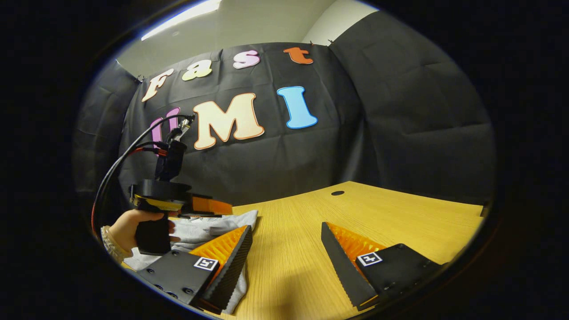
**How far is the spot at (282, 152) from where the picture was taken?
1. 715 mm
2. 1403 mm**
1

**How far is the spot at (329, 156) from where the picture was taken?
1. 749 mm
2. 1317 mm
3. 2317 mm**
1

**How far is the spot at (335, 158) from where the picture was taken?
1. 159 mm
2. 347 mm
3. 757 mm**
3

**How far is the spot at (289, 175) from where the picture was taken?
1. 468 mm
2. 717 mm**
2

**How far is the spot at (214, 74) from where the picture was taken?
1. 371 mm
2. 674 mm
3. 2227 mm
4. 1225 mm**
2

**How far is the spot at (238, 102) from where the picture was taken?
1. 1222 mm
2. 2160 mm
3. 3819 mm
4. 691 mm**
4

